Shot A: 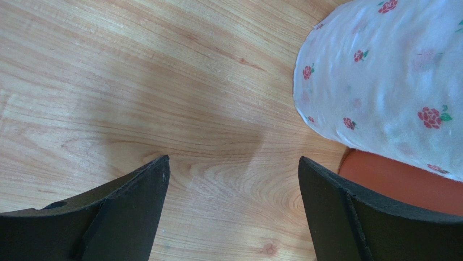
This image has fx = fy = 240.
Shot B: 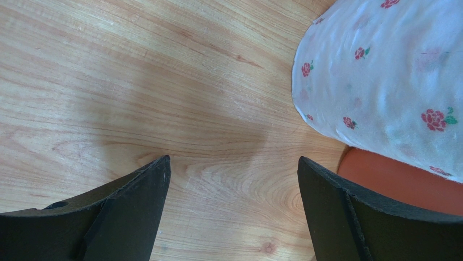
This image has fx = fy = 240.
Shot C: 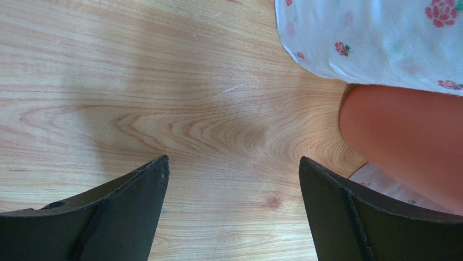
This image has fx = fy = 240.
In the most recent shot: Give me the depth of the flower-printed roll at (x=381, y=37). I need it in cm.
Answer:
9.3 cm
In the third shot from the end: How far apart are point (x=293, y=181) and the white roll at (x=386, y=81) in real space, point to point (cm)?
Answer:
11.1 cm
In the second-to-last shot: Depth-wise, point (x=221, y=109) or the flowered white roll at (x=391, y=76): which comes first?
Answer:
The flowered white roll at (x=391, y=76)
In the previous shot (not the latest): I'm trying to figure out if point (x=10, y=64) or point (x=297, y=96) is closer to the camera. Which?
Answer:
Point (x=10, y=64)
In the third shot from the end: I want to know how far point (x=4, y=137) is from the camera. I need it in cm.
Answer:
12.3 cm
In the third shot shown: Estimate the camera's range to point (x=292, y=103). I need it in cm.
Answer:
17.5 cm
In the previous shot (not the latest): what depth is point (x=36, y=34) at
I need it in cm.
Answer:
11.5 cm
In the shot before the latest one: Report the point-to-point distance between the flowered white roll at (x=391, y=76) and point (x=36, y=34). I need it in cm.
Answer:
16.9 cm
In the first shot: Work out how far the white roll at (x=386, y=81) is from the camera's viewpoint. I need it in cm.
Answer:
10.8 cm
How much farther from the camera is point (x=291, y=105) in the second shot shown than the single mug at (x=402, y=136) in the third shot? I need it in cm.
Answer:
3.9 cm
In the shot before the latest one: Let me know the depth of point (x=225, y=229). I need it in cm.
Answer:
18.1 cm
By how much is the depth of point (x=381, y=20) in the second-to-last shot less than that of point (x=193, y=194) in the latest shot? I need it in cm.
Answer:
5.6 cm
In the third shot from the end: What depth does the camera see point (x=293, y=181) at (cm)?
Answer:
19.6 cm
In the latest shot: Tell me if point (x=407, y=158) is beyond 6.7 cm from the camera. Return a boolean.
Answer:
True
